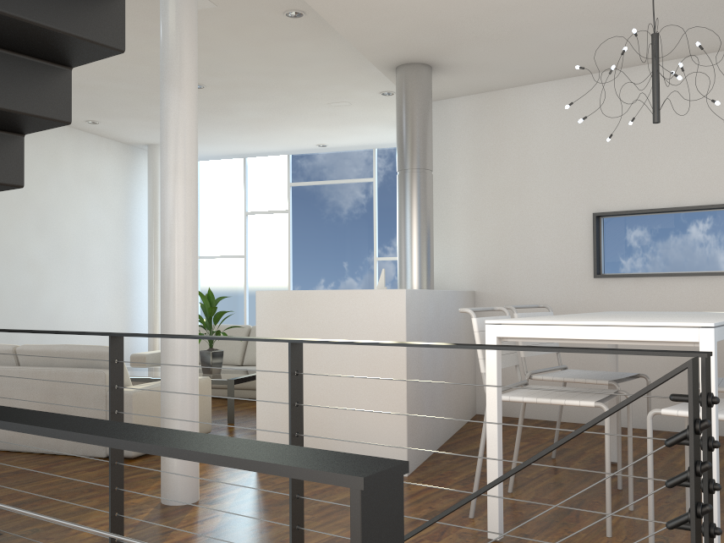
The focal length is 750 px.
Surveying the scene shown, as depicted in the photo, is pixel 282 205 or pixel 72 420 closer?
pixel 72 420

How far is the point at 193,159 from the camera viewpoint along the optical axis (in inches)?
118

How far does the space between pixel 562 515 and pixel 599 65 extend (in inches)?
114

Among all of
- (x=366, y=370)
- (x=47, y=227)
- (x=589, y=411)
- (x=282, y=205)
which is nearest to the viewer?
(x=366, y=370)

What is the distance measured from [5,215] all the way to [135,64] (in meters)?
2.01

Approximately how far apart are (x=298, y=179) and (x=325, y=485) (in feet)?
18.3

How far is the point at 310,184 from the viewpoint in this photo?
8.34 m

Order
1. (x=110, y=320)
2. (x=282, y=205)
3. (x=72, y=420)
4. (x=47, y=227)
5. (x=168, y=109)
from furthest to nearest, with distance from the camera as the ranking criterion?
(x=282, y=205)
(x=110, y=320)
(x=47, y=227)
(x=168, y=109)
(x=72, y=420)

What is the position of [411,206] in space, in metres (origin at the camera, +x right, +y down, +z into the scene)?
(0.29, -0.38, 4.45)

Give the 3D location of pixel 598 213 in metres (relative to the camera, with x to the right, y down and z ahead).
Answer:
(1.47, -0.36, 4.67)

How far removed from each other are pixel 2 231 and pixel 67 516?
406 cm

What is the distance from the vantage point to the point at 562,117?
4.82 metres

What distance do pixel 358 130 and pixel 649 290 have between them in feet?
11.7

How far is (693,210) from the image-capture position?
173 inches

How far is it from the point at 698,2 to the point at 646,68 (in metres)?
0.97

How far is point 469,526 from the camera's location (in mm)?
2622

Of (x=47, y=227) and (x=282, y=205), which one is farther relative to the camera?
(x=282, y=205)

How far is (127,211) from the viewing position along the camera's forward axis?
7.77 m

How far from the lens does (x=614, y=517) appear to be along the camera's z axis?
272 centimetres

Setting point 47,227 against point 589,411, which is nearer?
point 589,411

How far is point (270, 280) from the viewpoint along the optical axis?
334 inches

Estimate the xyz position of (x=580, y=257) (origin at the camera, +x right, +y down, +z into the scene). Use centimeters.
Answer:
(138, -9, 474)

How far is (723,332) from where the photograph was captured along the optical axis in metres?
2.21
